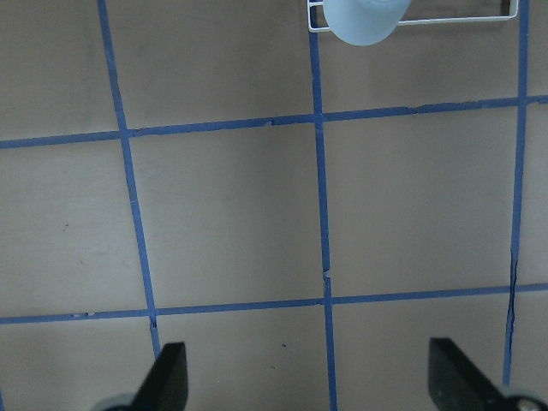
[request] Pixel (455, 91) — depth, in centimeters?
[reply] 46.8
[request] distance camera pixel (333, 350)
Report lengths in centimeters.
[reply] 55.0
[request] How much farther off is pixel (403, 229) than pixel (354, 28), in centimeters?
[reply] 16.1
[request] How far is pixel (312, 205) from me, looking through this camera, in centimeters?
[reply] 50.5
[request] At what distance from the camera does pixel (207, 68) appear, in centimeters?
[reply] 47.0
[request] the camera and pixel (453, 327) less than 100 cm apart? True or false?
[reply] true
